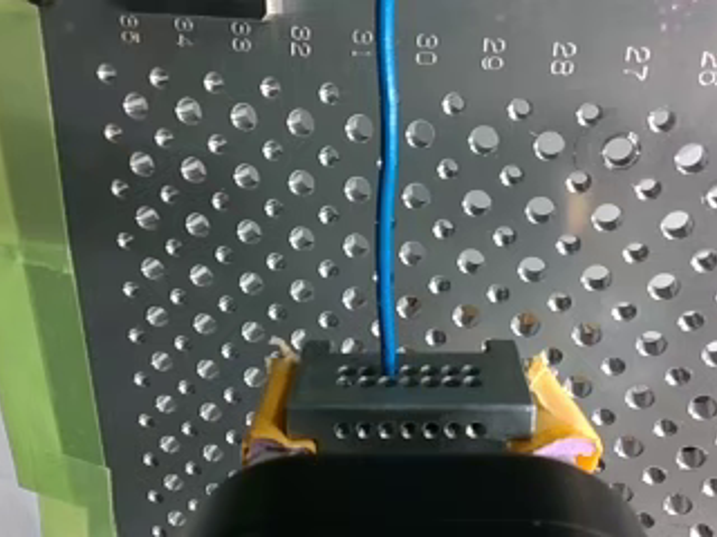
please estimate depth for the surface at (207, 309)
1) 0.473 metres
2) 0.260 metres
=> 2
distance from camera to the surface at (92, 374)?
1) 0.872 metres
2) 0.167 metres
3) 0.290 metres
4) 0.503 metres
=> 3
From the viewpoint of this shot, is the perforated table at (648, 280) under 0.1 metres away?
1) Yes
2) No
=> 2
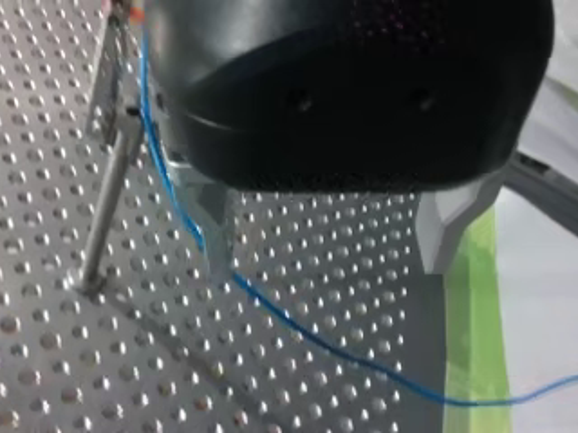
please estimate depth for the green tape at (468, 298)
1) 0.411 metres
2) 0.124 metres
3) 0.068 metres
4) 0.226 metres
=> 1
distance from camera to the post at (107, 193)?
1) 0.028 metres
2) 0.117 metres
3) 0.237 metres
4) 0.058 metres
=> 3
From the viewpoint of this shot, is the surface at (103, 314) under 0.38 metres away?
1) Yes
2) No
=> 1
